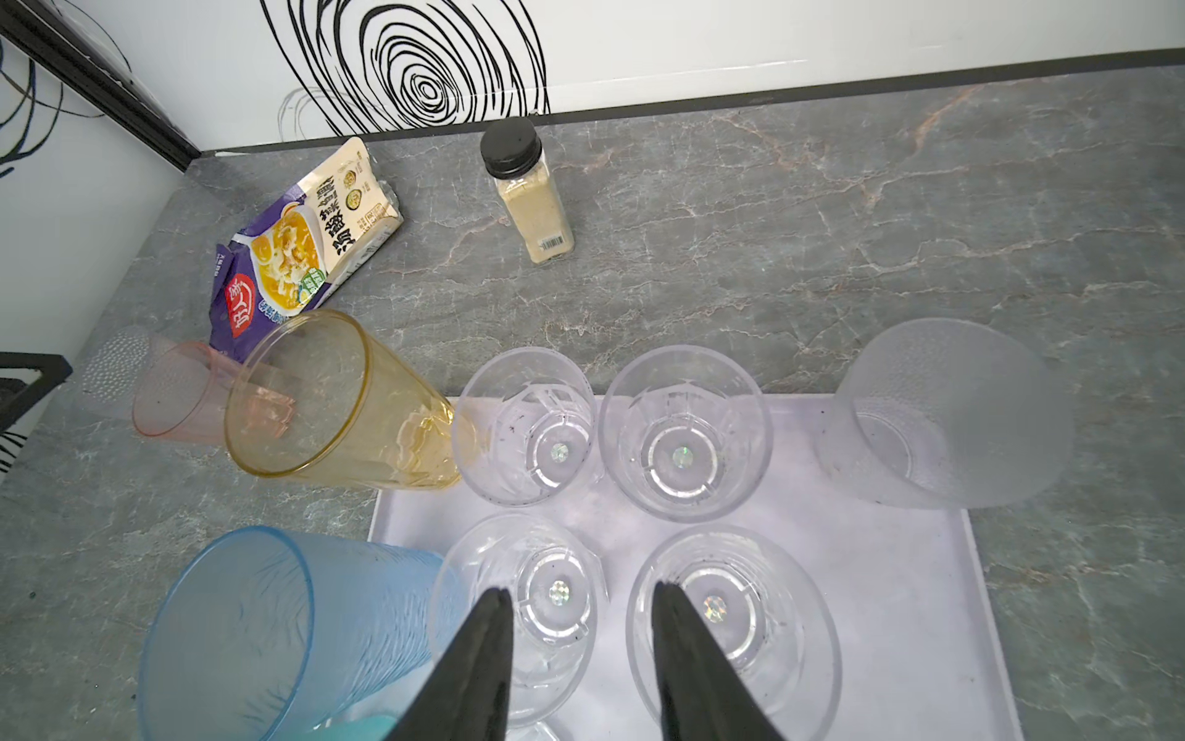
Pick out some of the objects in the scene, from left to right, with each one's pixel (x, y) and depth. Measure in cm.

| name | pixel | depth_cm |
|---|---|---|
| frosted plastic cup | [268, 633] | 21.1 |
| purple food packet | [287, 262] | 43.4 |
| seasoning bottle | [511, 151] | 28.5 |
| clear plastic cup | [556, 586] | 27.5 |
| white tray | [904, 592] | 23.2 |

